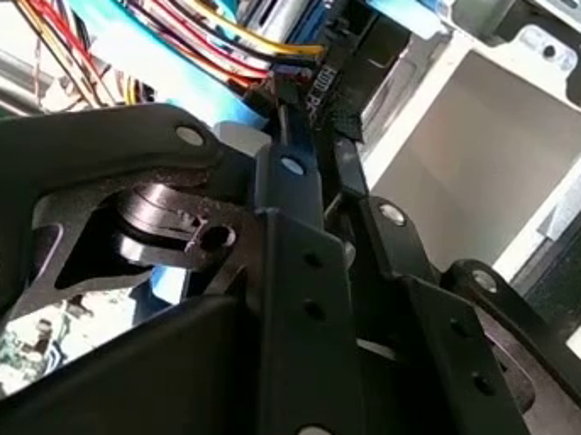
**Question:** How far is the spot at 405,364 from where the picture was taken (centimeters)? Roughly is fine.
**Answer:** about 9 cm

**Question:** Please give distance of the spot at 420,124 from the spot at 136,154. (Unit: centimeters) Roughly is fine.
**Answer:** about 23 cm

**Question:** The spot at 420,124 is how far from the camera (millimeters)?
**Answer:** about 306 mm

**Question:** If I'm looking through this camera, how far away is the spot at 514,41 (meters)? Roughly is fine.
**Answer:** about 0.16 m

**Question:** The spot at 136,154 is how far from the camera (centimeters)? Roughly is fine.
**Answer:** about 10 cm

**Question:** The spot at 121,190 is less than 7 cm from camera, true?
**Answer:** no

